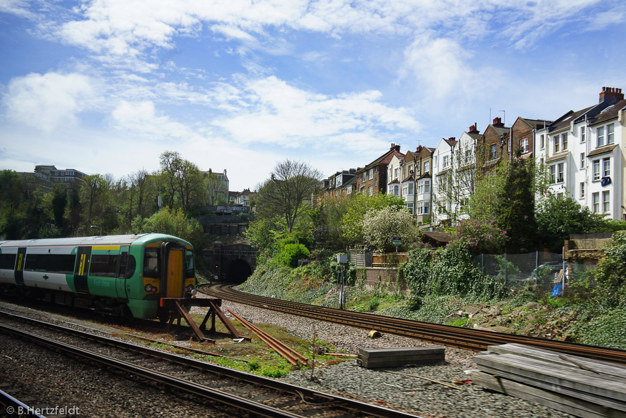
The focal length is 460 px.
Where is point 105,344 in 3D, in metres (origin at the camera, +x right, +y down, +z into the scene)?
(-5.32, 3.46, 11.91)

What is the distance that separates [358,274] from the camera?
31.4 metres

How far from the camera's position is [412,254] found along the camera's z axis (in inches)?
1025

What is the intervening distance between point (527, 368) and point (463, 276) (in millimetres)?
15037

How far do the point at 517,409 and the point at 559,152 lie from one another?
120ft

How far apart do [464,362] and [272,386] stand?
17.0 feet

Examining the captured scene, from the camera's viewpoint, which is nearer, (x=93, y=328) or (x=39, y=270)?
(x=93, y=328)

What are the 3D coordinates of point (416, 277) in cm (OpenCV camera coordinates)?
(561, 373, 2530)

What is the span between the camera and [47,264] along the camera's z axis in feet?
65.8

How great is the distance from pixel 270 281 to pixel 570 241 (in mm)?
26844

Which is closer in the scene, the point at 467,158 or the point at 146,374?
the point at 146,374

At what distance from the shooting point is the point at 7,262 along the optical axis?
78.0 ft

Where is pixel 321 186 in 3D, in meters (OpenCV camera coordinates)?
(1.16, -2.95, 60.69)

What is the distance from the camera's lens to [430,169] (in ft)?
175

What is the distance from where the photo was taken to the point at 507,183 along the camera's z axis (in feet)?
86.3

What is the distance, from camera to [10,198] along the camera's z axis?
72.9 meters

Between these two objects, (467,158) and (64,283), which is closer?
(64,283)

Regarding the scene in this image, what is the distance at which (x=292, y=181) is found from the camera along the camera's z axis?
53.7 meters

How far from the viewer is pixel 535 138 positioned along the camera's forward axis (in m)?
41.0

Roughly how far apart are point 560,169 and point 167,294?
3428 cm

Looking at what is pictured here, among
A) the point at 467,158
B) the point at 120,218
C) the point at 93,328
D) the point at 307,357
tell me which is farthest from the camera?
the point at 120,218

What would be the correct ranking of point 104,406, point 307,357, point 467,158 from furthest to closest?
point 467,158
point 307,357
point 104,406

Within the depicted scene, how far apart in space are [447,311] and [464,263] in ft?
11.7
